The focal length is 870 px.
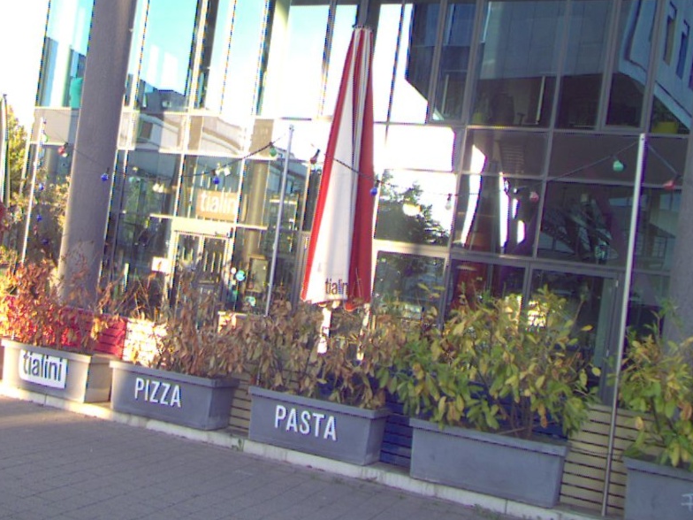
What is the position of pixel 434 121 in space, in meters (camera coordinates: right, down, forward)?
(1.43, -2.28, 15.63)

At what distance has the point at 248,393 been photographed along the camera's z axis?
753 cm

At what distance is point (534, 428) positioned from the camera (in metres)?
6.44

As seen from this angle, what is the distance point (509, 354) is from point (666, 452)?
4.03ft

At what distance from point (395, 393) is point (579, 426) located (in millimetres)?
1244

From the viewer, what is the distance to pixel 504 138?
50.0 feet

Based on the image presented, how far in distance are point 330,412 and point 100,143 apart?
632 centimetres

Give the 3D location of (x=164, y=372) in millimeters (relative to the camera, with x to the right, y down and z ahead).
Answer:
(-1597, 962, 7538)

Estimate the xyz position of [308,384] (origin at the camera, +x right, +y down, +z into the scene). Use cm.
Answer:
(-32, 96, 708)

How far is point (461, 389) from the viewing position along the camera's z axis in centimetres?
640

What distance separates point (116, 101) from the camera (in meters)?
11.6

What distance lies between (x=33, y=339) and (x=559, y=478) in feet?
16.0

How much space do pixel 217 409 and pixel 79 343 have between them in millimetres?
1632

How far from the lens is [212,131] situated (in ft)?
55.7

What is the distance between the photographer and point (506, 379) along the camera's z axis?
642cm

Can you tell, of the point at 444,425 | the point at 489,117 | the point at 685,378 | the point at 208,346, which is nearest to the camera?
the point at 685,378

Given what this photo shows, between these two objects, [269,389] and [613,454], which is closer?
[613,454]

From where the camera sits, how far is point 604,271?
1464 cm

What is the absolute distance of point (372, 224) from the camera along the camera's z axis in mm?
11025

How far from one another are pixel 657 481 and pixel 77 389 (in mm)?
4518

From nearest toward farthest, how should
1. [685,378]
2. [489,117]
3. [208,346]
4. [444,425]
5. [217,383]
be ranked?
[685,378] → [444,425] → [208,346] → [217,383] → [489,117]

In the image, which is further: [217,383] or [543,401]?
[217,383]

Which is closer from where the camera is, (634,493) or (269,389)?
(634,493)
